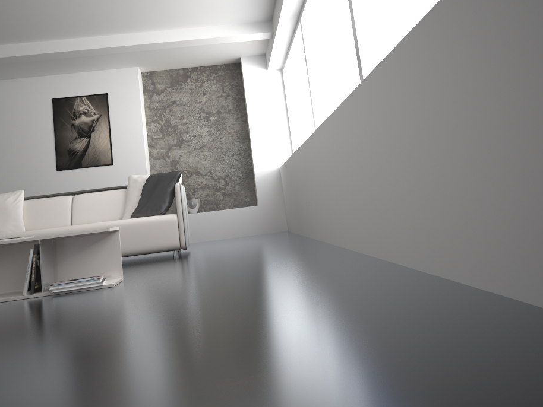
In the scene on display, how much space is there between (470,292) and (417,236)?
0.52m

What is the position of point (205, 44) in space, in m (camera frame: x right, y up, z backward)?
(-0.80, 1.90, -6.09)

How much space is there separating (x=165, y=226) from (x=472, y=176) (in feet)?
11.8

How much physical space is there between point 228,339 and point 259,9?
15.9ft

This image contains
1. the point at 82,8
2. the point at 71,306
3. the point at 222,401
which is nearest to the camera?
the point at 222,401

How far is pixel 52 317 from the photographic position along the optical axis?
2.10 m

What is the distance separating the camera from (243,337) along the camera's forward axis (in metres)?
1.35

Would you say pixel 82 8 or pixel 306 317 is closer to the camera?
pixel 306 317

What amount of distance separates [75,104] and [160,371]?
6.61 meters

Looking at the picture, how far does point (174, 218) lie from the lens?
4764 mm

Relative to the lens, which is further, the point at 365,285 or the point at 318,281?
the point at 318,281

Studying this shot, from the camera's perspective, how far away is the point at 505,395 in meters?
0.79

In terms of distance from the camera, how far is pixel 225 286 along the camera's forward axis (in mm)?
2360

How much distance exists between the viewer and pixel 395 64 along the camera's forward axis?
1994 mm

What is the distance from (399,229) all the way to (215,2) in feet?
12.6

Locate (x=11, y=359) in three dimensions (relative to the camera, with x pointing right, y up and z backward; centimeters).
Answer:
(-68, -41, -145)

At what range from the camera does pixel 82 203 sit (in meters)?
5.28

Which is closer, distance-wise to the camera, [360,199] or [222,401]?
[222,401]

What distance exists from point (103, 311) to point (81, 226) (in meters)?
2.80

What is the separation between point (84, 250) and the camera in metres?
3.17

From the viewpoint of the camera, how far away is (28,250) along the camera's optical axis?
3.13m

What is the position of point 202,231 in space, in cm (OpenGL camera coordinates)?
(-92, -36, -714)

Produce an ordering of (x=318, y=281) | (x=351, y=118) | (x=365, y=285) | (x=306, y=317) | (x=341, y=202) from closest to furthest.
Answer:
(x=306, y=317)
(x=365, y=285)
(x=318, y=281)
(x=351, y=118)
(x=341, y=202)
